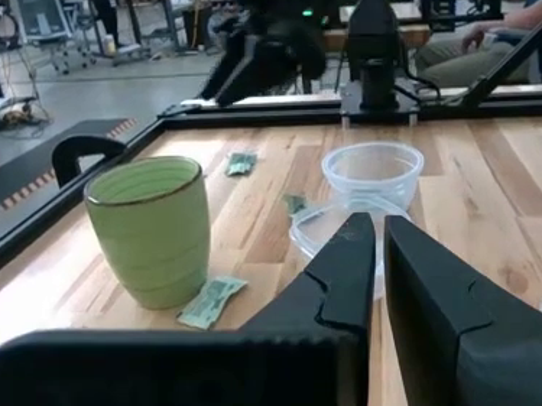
How far away from the viewer does the green cup near (142, 243) sit, in centimetres?
It's about 35.1 cm away.

How long do you think the green cup near (142, 243) is, in centimetres?
close to 12.6 cm

